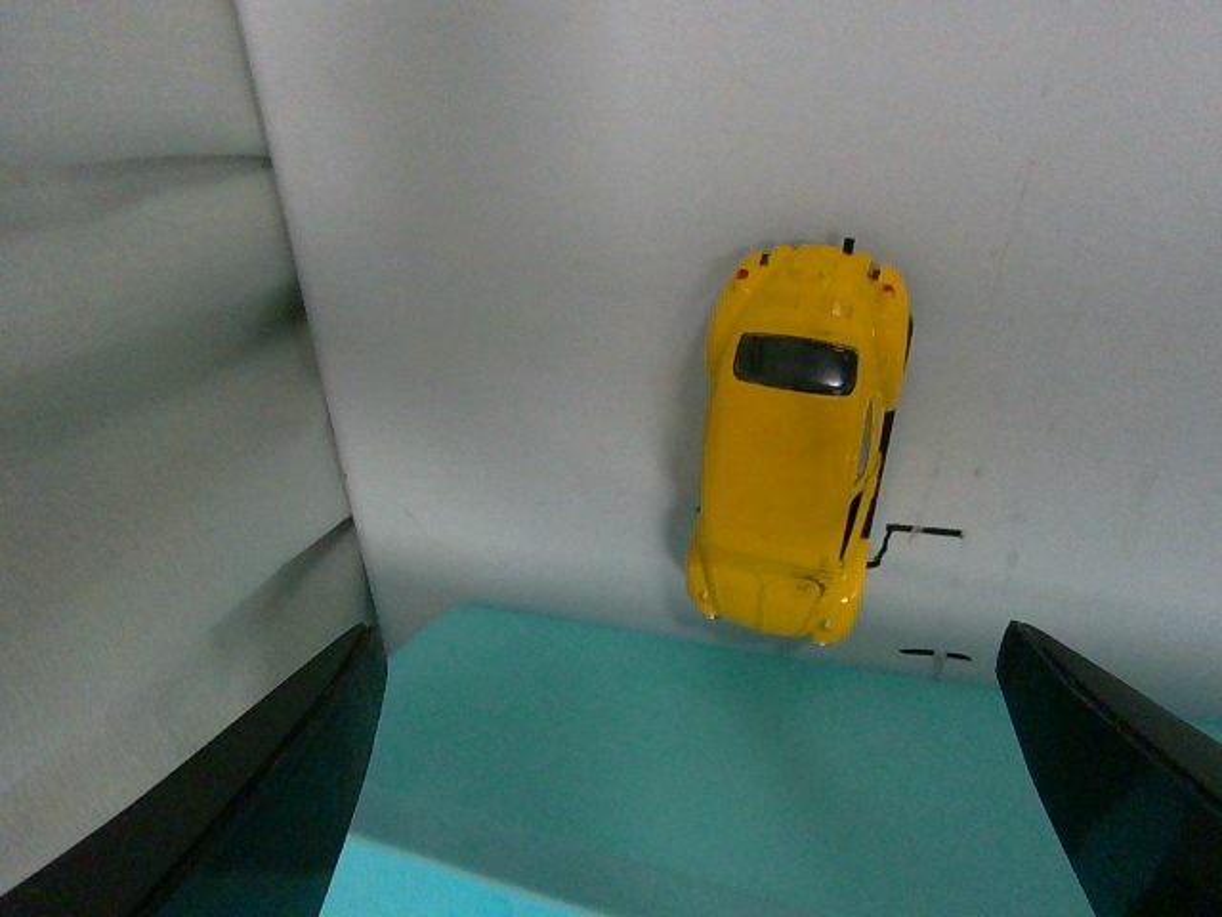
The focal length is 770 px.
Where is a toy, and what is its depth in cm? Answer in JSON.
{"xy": [812, 325], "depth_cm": 16.8}
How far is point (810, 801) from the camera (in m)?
0.183
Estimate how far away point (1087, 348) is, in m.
0.176
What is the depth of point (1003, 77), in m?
0.161
